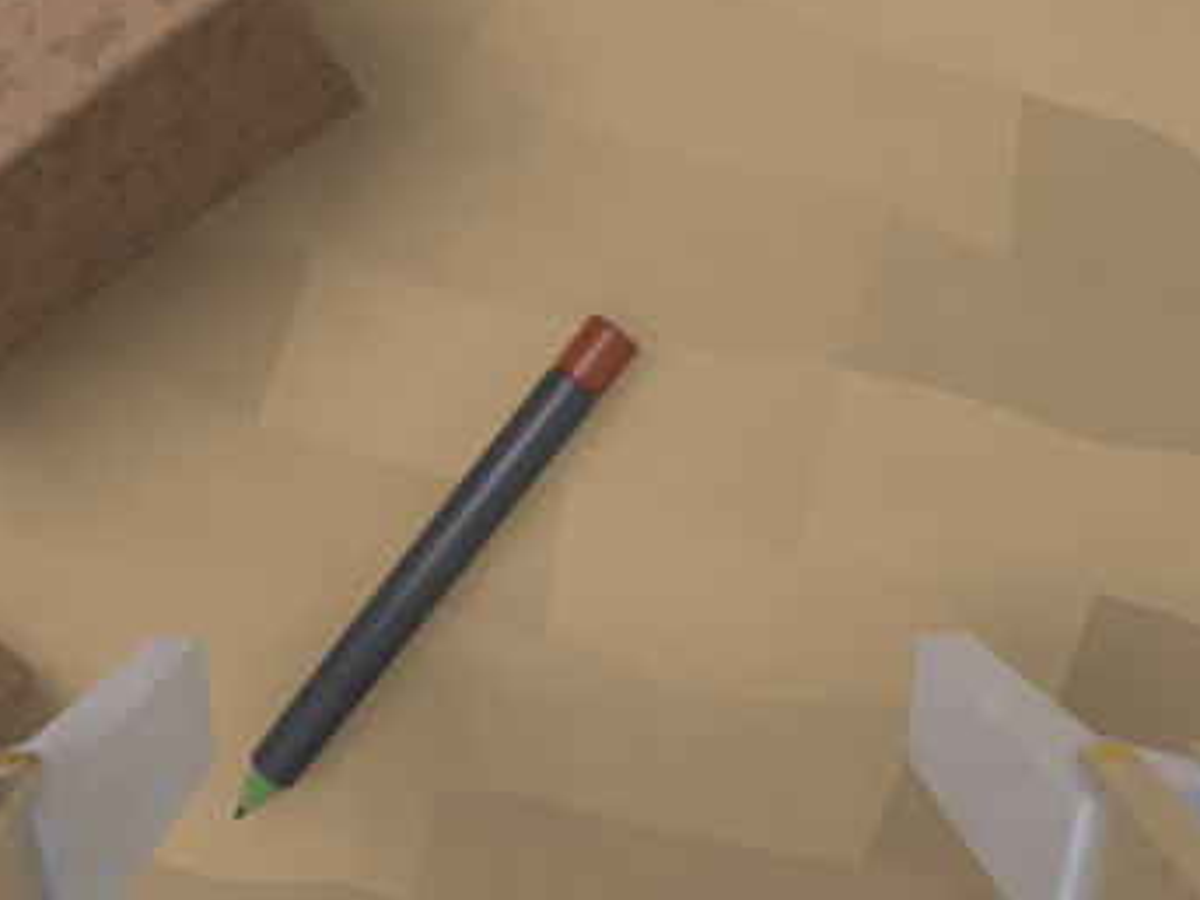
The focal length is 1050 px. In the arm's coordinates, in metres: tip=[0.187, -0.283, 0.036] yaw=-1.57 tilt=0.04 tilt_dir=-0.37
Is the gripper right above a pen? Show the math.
Pen: pixel (439, 558)
Where the gripper would land: (556, 601)
Offset right in the picture: about -0.021 m
Offset up in the picture: about 0.010 m
Picture right, in the arm's axes = (cos(yaw), sin(yaw)) = (cos(-1.57), sin(-1.57)) = (0.001, -1.000)
Picture up, in the arm's axes = (-sin(yaw), cos(yaw)) = (1.000, 0.001)
Move = offset right * picture right + offset up * picture up = -0.021 * (0.001, -1.000) + 0.010 * (1.000, 0.001) = (0.010, 0.021) m
Goal = tip + move = (0.187, -0.283) + (0.010, 0.021) = (0.197, -0.262) m
Length of the move = sqrt(0.010^2 + 0.021^2) = 0.023 m
Lined up (within 0.02 m)? 0.023 >= 0.02, so no
